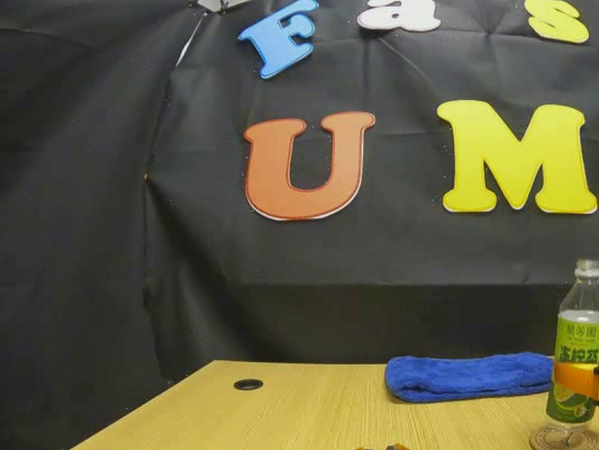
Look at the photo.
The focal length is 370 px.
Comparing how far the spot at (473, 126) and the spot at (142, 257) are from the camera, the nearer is the spot at (473, 126).
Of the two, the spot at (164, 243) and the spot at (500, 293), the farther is the spot at (164, 243).
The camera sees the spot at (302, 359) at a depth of 70.1 cm.
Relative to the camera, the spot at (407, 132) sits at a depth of 73.7 cm.
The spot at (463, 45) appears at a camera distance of 74.2 cm.
